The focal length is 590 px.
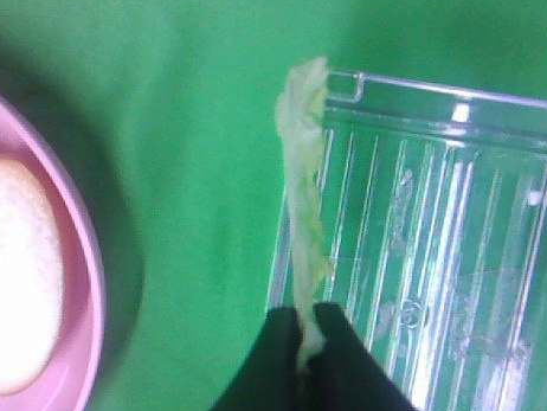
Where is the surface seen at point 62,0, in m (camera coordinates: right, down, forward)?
(-0.084, -0.082, 0.239)

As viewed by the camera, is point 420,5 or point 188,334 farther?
point 188,334

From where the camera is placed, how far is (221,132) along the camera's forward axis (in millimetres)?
251

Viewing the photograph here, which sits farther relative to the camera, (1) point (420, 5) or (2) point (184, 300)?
(2) point (184, 300)

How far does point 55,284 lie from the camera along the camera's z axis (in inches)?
9.21

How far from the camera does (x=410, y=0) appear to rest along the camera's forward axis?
0.243 meters

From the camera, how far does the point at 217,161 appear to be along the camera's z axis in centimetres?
25.3

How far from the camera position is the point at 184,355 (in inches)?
10.55

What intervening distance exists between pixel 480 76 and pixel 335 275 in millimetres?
106

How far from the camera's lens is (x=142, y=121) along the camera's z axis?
0.817 ft

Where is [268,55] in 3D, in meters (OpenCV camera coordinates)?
(-0.002, -0.062, 0.245)

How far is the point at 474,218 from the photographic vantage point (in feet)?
0.848

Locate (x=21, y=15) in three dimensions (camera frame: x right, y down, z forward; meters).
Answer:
(-0.100, -0.076, 0.241)

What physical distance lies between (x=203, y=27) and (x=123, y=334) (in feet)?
0.448

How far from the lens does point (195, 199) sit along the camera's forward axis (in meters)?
0.256

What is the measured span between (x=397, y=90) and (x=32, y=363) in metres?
0.180

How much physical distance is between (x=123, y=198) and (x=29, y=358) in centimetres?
7.2

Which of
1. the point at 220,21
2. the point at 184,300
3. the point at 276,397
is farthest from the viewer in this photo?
the point at 184,300

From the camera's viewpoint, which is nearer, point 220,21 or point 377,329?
point 220,21

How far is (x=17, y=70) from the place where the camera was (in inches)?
9.64

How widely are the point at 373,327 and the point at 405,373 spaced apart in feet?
0.088

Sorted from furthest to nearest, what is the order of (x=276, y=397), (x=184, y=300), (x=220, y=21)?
(x=184, y=300)
(x=220, y=21)
(x=276, y=397)

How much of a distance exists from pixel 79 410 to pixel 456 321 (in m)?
0.163
